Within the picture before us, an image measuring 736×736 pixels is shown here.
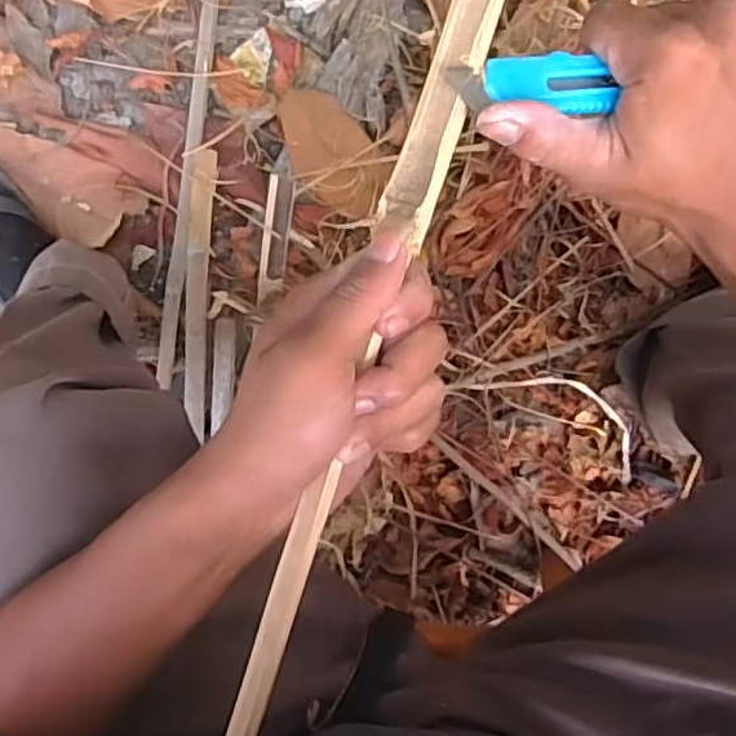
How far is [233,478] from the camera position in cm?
26.4

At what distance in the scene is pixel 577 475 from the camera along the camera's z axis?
2.587 feet

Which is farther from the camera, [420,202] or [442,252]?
[442,252]

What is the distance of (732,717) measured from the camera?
1.332 ft

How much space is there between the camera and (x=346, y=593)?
1.708 ft

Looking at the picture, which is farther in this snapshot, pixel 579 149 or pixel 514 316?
pixel 514 316

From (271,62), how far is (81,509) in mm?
561

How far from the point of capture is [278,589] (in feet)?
0.969

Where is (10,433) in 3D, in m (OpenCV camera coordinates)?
(-0.183, 0.033, 0.366)

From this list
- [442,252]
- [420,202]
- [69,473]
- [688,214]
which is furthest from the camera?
[442,252]

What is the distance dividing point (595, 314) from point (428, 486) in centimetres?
25.2

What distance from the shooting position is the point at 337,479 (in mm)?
292

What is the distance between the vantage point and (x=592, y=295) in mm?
781

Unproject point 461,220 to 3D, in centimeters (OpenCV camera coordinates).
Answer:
(8.6, -14.0, 69.6)

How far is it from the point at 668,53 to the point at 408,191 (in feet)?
0.332

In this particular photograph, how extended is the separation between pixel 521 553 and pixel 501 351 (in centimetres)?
20.9

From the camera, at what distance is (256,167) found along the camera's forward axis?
0.757 m

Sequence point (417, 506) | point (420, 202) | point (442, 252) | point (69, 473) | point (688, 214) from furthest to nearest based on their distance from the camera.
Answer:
point (417, 506) > point (442, 252) > point (69, 473) > point (688, 214) > point (420, 202)

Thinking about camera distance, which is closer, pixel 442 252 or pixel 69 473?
pixel 69 473

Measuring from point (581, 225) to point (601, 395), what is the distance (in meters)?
0.178

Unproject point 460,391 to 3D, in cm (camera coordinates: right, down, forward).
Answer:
(9.2, 2.3, 75.8)

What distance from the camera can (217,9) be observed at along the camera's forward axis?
0.754 metres
